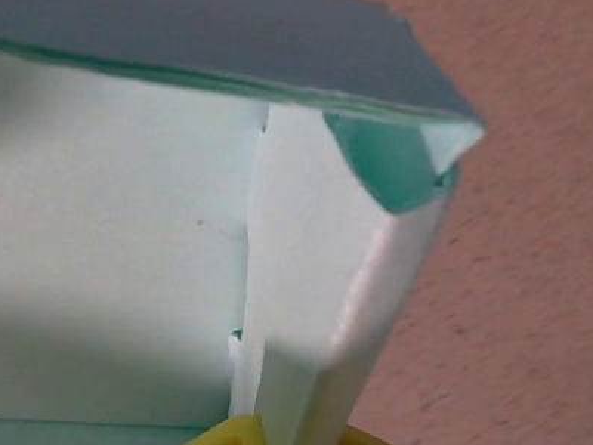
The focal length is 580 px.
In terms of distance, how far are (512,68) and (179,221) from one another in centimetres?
25.1

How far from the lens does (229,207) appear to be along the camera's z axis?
5.37 inches

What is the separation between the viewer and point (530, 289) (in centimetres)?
33.2

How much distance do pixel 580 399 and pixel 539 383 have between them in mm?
45

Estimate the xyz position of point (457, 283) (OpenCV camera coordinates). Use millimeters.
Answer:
(83, 31, 300)

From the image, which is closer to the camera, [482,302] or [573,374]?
[482,302]

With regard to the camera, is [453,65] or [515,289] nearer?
[453,65]

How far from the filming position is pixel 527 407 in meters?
0.331

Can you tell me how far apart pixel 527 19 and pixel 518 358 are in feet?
0.624

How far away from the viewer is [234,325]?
15.0 cm

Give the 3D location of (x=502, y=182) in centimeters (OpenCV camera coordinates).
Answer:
(11.1, -2.2, 31.9)

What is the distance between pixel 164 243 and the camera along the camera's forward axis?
0.139 metres

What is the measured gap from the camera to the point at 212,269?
0.473 feet

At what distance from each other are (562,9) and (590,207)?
12.0 centimetres

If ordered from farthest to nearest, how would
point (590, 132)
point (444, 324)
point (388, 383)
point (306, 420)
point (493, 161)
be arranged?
1. point (590, 132)
2. point (493, 161)
3. point (444, 324)
4. point (388, 383)
5. point (306, 420)

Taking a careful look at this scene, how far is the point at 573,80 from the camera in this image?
354mm

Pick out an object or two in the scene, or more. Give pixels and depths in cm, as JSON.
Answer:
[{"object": "inner panel", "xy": [24, 262], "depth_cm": 13.7}]

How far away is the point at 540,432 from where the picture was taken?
1.107 feet
